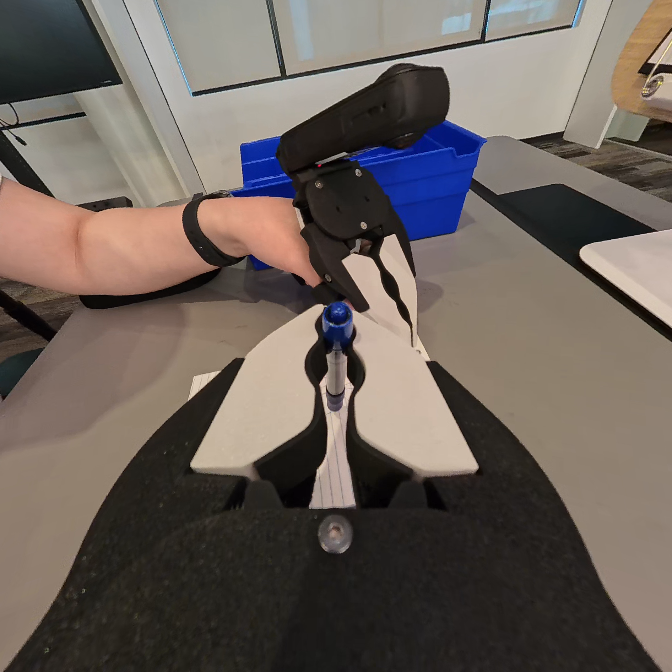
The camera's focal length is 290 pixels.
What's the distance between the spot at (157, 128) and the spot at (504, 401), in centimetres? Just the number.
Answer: 255.0
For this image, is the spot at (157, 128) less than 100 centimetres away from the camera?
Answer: no
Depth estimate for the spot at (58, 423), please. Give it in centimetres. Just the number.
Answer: 24.6
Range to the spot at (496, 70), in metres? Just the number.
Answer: 2.250
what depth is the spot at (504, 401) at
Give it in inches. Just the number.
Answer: 8.0
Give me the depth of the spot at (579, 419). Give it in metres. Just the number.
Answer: 0.188
